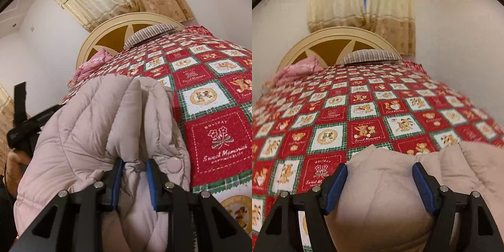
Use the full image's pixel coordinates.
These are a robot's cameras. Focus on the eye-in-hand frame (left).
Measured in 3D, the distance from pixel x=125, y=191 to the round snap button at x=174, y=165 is 0.051 m.
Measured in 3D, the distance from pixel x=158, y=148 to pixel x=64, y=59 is 2.292 m.
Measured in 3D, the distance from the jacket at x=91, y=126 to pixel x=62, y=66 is 2.318 m.
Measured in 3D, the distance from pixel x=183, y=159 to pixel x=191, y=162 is 0.029 m.
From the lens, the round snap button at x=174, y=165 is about 0.101 m away.
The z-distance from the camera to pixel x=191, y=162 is 0.123 m.
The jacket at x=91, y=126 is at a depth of 0.114 m.
